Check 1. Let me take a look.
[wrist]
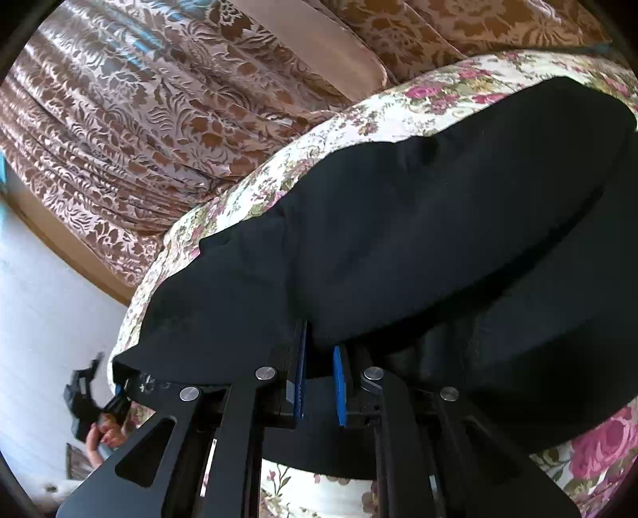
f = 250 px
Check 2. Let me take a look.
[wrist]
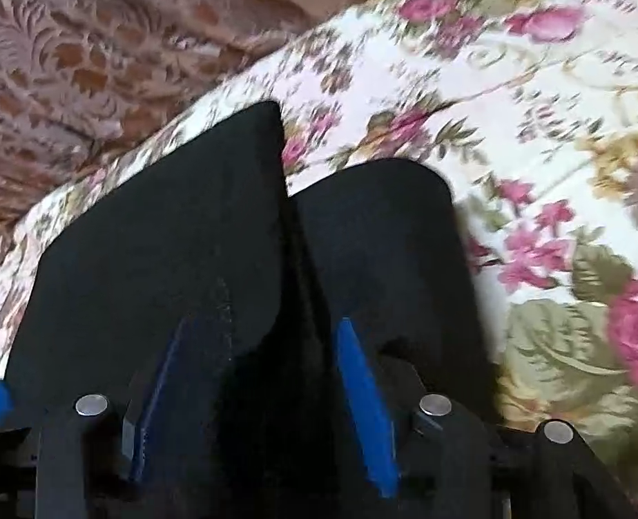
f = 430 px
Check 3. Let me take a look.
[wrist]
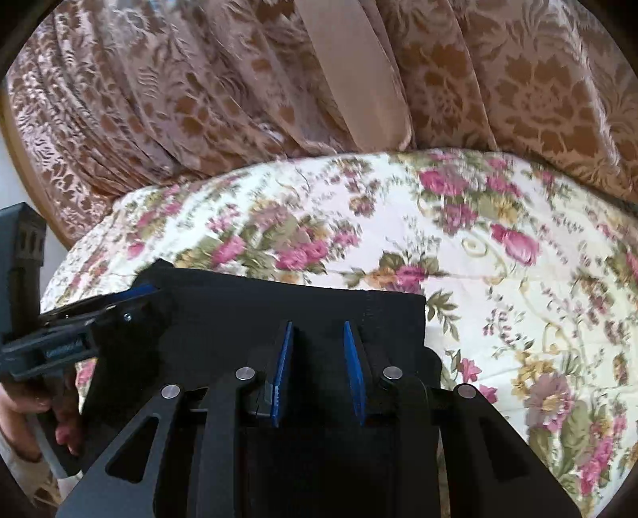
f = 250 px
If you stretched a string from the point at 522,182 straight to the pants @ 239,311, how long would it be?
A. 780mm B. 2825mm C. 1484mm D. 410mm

D. 410mm

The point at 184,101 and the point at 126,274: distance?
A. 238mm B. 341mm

B. 341mm

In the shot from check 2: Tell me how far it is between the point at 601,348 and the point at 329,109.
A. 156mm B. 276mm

B. 276mm

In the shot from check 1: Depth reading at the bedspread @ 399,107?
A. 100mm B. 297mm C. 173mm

B. 297mm

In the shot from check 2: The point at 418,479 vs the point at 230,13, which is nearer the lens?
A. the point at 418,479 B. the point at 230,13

A. the point at 418,479

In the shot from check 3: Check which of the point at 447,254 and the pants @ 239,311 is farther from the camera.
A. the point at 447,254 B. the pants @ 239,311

A. the point at 447,254

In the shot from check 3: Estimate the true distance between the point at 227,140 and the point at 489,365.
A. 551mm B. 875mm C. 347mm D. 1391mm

A. 551mm

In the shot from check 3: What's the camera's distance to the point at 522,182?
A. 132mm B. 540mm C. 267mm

C. 267mm

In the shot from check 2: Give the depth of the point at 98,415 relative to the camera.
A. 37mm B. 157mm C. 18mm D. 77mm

D. 77mm

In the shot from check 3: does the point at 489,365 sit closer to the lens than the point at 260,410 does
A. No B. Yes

A. No

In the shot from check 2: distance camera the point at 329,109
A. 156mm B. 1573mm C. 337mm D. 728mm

C. 337mm

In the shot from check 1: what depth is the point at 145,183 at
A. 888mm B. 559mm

B. 559mm

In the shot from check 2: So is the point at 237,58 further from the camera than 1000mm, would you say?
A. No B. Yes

A. No

